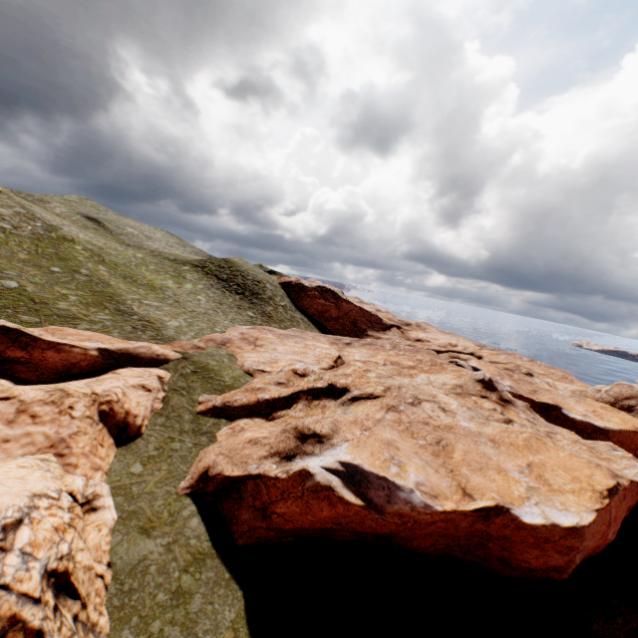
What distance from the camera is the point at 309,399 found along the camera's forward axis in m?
27.8

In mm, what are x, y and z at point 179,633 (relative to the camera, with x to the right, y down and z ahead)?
(-5746, 12994, 13180)

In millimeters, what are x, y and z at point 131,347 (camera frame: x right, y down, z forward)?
(-15435, 2334, 26203)

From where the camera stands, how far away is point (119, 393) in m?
21.1

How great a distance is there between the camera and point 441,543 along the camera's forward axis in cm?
2016

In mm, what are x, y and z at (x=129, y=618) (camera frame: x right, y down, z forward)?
(-7762, 12244, 13039)

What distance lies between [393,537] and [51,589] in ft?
54.7

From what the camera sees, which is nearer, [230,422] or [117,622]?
[117,622]

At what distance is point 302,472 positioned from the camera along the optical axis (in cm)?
1662

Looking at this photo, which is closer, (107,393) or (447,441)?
(107,393)

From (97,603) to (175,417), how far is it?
1196cm

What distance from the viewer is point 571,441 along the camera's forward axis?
31844 millimetres

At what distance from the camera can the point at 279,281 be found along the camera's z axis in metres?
65.4

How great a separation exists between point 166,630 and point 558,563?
21.6 meters

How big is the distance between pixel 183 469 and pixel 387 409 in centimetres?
1563

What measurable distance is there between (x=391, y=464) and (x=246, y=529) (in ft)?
29.3

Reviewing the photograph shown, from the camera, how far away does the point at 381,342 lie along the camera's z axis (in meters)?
51.0

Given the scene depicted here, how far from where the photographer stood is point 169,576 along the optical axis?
14.8m

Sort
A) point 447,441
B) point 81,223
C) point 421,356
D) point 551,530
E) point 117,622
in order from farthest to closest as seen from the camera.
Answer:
point 81,223 → point 421,356 → point 447,441 → point 551,530 → point 117,622

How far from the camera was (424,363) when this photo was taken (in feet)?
152

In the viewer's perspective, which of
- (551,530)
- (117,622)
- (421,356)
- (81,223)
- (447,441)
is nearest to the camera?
(117,622)

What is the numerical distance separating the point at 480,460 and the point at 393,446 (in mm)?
7388
